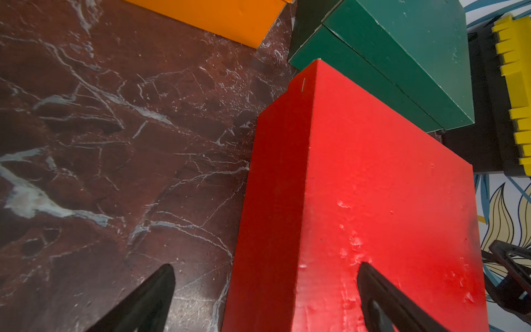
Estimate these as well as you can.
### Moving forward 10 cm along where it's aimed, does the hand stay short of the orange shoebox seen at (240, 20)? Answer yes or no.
Yes

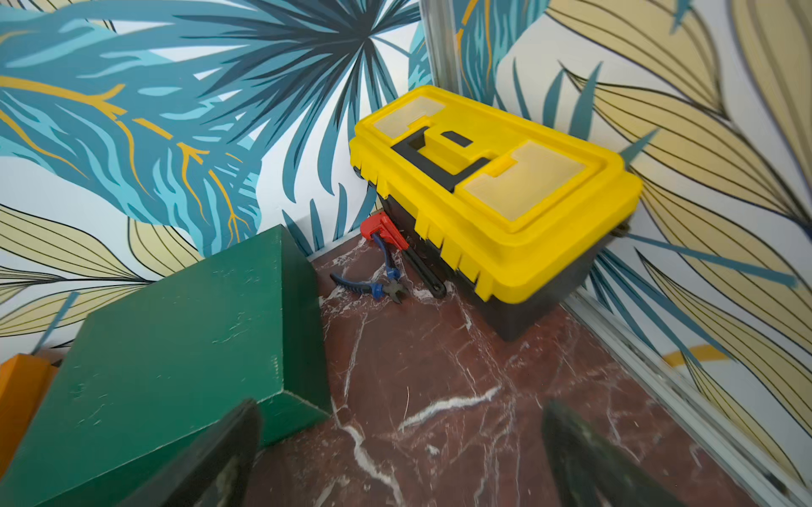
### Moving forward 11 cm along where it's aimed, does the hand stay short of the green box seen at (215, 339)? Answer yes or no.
Yes

